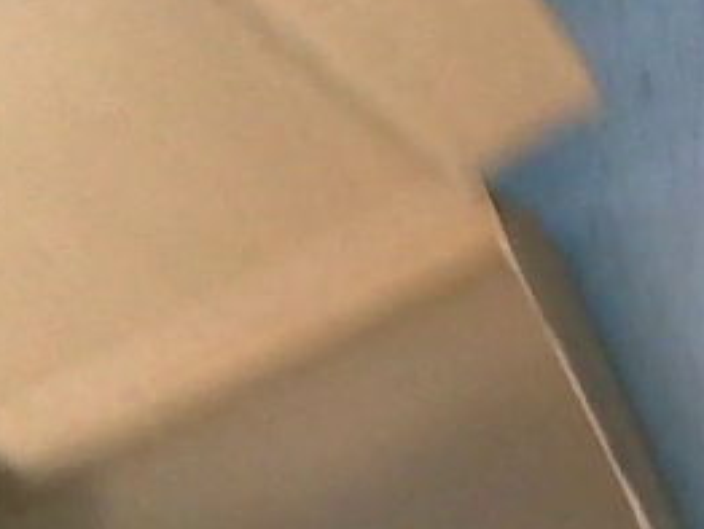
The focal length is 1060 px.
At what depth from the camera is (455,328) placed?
34.8 cm

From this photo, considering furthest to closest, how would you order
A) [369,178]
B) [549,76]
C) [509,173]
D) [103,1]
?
[509,173] > [369,178] > [549,76] > [103,1]

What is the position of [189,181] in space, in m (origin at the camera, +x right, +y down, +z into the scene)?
(-0.038, -0.020, 0.259)

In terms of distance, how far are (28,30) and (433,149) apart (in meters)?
0.107

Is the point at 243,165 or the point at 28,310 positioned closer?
the point at 243,165

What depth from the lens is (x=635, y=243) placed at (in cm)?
32.3

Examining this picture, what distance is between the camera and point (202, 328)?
335mm

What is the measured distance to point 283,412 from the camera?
37.1cm

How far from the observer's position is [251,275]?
1.020 feet

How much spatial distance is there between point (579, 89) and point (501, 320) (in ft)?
0.342

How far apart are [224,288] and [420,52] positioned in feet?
0.378

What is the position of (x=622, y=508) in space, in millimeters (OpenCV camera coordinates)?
(84, 76, 319)

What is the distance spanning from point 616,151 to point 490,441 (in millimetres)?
103

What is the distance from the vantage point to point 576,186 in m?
0.335

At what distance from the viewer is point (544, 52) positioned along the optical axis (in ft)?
0.776

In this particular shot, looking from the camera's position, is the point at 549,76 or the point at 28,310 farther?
the point at 28,310

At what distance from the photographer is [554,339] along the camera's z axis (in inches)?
10.93

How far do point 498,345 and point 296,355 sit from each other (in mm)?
70

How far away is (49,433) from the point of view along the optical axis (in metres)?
0.364

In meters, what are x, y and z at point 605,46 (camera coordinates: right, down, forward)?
(0.082, -0.070, 0.333)

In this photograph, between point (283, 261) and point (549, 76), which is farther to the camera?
point (283, 261)

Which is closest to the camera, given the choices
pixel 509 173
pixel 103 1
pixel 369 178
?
pixel 103 1

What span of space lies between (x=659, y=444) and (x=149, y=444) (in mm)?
181
